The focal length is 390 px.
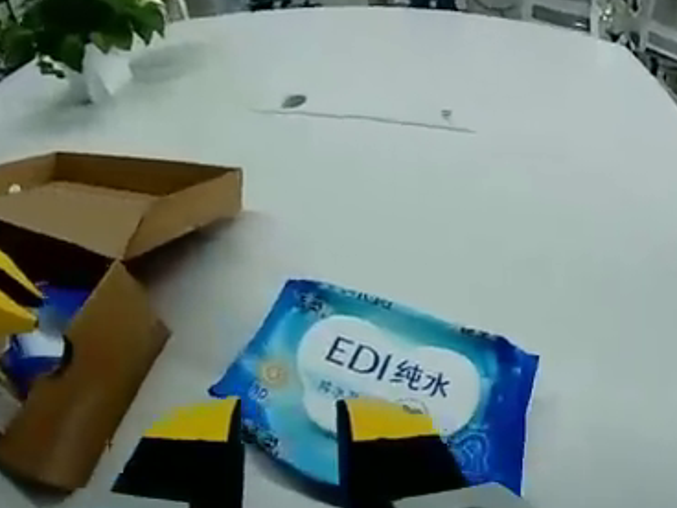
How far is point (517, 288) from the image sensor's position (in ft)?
0.940

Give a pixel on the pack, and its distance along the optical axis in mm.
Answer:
(387, 381), 212 mm

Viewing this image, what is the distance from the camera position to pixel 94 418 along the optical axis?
0.203 metres

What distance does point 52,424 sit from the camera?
16.7 cm

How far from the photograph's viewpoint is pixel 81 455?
0.191 meters

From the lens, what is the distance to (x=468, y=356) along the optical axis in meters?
0.220

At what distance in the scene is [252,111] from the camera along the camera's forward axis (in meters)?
0.514

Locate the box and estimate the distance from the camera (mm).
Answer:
[76,328], 185 mm

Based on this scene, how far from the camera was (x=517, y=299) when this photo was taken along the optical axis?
0.918 ft

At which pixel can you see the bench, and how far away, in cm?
(582, 162), 38.6 cm

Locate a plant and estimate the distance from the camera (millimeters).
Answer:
(87, 15), 485 millimeters

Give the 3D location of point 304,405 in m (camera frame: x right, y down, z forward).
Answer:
(-0.017, 0.085, 0.206)

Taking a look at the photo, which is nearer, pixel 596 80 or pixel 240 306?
pixel 240 306

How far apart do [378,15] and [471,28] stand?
23.4 centimetres

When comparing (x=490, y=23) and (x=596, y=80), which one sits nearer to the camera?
(x=596, y=80)

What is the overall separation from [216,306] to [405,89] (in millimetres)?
409

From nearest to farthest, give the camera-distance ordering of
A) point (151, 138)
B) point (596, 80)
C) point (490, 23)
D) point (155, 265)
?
point (155, 265) → point (151, 138) → point (596, 80) → point (490, 23)

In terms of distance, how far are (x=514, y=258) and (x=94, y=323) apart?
1.037 feet

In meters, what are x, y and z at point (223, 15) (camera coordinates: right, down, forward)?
(-0.334, -0.734, 0.991)

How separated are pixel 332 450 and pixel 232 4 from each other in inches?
193.60

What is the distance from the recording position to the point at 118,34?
54.4 cm
